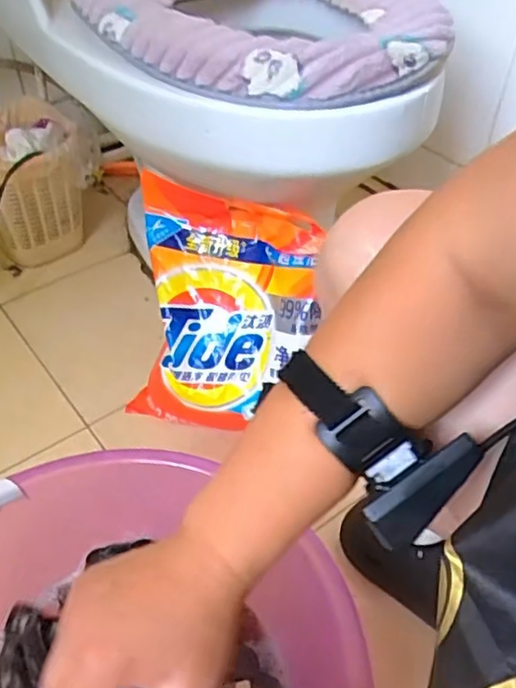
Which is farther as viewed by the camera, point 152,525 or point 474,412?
point 152,525

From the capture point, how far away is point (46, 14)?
79.3 centimetres

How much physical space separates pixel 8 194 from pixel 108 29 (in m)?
0.370

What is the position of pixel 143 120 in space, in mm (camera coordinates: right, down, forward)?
(-122, -239, 680)

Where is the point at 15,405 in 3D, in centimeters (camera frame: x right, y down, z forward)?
(-34.1, 8.7, 88.3)

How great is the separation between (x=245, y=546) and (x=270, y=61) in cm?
46.7

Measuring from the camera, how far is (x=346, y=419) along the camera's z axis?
1.011 ft

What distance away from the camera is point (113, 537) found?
0.619 m

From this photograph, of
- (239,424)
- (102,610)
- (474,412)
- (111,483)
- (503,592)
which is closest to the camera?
(503,592)

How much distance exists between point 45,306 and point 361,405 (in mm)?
811

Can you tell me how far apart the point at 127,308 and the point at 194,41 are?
472 millimetres

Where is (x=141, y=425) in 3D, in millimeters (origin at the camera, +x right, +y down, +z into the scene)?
(-156, 110, 839)

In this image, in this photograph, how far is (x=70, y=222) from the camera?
1.071m

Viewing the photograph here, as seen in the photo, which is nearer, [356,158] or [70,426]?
[356,158]

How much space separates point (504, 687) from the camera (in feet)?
0.710

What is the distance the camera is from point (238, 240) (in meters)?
0.777

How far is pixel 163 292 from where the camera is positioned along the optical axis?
0.784 m

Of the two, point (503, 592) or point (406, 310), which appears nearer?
point (503, 592)

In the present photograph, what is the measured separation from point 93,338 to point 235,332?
0.302 meters

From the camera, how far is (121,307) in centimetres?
102.4

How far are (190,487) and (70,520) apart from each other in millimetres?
120

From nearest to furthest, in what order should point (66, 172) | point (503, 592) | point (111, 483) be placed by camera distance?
point (503, 592) < point (111, 483) < point (66, 172)

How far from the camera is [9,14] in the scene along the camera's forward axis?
85.2 cm
